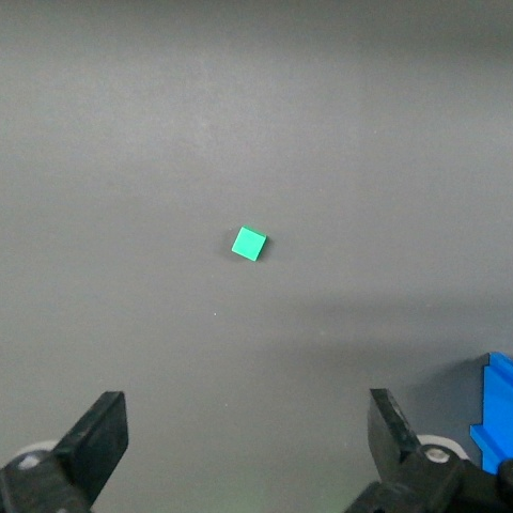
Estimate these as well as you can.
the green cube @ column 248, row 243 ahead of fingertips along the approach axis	0.405 m.
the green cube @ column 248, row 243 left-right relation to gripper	Left.
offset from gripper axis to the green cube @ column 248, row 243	Left: 0.026 m; up: 0.051 m.
